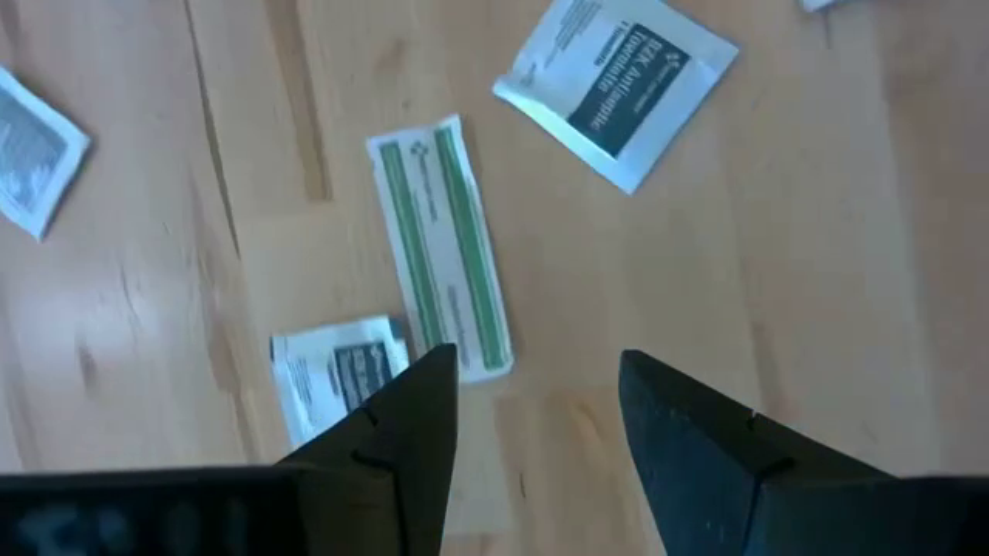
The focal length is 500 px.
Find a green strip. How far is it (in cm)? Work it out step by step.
Location: (461, 207)
Opposite edges: (446, 130), (499, 366)
Size in pixels = √((499 - 446)² + (366 - 130)²) = 242 px
True size ≈ 8.3 cm
Depth = focal length · true size / size in pixels = 500 · 8.3 / 242 = 17.1 cm
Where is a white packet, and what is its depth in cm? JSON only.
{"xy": [620, 67], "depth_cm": 15.5}
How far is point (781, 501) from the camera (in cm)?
5.6
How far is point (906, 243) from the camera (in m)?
0.145
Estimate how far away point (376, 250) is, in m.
0.178
